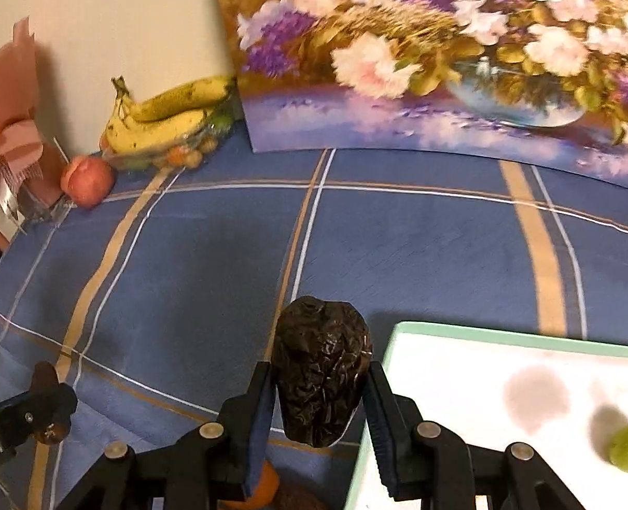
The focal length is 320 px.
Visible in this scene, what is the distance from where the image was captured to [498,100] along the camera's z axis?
25.8 cm

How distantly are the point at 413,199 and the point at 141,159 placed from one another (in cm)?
34.8

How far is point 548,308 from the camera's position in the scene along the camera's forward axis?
0.621 ft

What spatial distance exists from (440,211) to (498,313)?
0.343ft

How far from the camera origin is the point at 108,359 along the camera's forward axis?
0.756 ft

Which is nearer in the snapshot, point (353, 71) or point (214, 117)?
point (353, 71)

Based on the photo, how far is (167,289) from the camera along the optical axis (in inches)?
10.38

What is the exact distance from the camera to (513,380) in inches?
6.64

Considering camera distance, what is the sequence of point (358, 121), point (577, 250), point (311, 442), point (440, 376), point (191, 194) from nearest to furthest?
point (311, 442), point (440, 376), point (577, 250), point (358, 121), point (191, 194)

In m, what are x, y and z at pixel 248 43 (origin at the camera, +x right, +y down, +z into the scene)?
(-0.068, -0.226, 0.279)

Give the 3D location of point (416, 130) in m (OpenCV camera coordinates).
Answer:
(0.107, -0.134, 0.307)

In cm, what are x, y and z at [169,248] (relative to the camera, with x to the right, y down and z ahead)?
(-14.4, -0.9, 29.5)

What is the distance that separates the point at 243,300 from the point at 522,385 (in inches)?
8.45

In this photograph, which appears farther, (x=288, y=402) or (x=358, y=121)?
(x=358, y=121)

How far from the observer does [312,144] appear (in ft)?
1.14

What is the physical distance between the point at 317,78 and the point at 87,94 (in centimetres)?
41.1

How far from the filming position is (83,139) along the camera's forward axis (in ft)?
1.52

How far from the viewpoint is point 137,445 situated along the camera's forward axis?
0.18m

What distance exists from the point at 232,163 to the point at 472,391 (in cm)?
34.0

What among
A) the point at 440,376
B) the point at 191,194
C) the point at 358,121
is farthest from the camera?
the point at 191,194

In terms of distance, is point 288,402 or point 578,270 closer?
point 288,402

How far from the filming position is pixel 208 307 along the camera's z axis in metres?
0.24

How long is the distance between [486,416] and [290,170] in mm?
290
